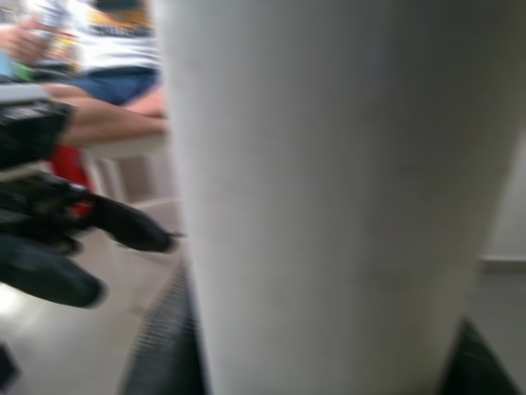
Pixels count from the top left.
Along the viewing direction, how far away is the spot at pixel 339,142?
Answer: It's about 54mm away.
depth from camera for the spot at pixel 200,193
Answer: About 61mm from the camera.
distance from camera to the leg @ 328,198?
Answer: I'd say 56mm.
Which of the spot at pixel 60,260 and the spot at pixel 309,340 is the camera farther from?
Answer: Farther: the spot at pixel 60,260
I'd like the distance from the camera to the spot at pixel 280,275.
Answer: It's about 62mm away.
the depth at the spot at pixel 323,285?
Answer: The camera is 61mm from the spot at pixel 323,285.
